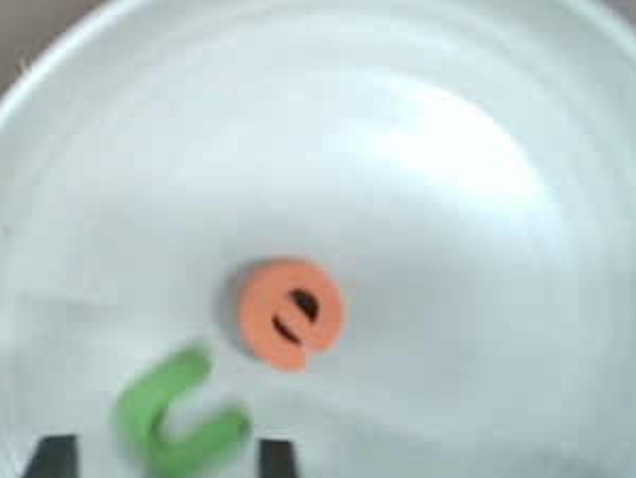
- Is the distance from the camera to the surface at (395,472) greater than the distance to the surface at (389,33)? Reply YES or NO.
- YES
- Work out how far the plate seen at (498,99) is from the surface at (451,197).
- They're about 2.6 cm apart.
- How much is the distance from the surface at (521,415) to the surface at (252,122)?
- Approximately 10.5 cm.
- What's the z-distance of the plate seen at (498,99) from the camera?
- Roughly 20.2 cm.
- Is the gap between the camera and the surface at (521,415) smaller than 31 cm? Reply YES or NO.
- YES
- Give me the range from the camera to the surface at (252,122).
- Close to 19.4 cm.
